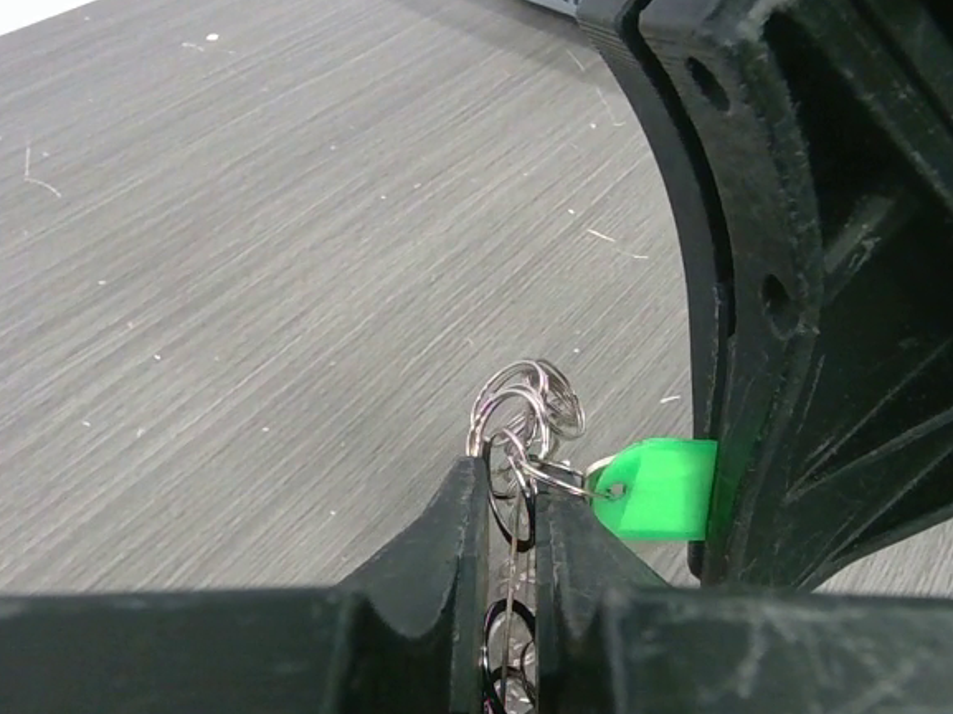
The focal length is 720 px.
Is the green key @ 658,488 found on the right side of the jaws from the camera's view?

yep

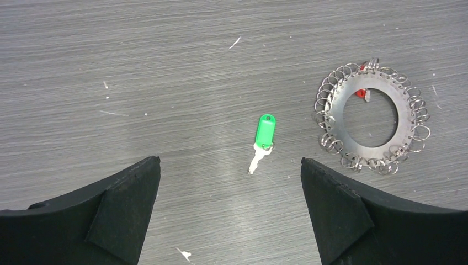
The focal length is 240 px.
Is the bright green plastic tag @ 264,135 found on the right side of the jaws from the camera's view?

yep

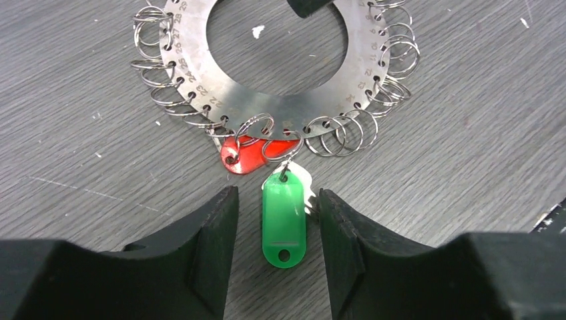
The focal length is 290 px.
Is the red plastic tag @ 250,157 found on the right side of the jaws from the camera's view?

nope

